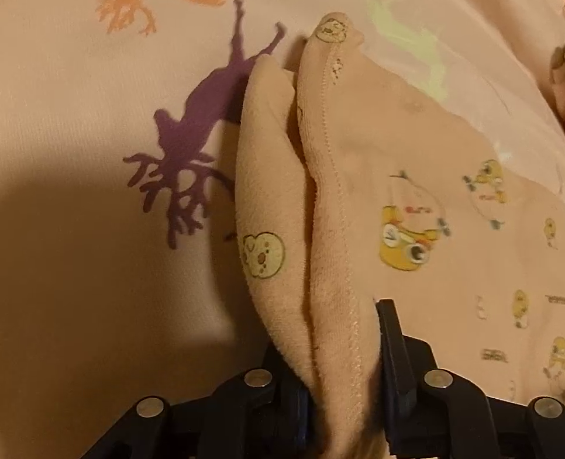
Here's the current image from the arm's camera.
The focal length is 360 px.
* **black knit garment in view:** no
